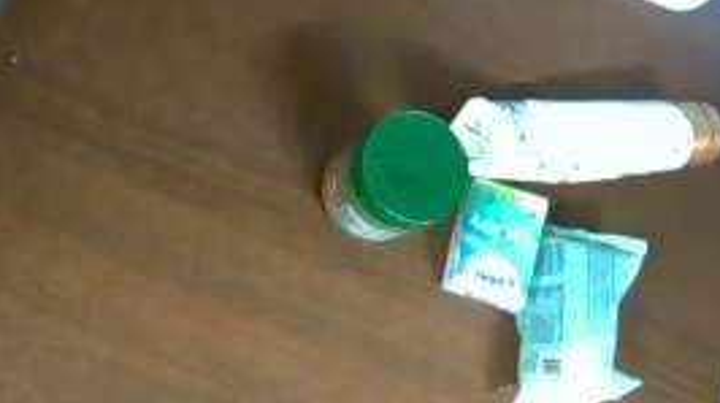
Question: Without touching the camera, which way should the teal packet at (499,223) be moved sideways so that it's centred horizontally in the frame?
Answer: left

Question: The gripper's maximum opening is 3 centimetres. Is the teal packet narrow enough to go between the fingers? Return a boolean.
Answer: False

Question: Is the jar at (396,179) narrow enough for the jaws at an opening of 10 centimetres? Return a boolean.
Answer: True

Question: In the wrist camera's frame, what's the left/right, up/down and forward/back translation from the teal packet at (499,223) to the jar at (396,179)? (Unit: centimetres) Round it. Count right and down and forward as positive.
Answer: -7, -4, -6

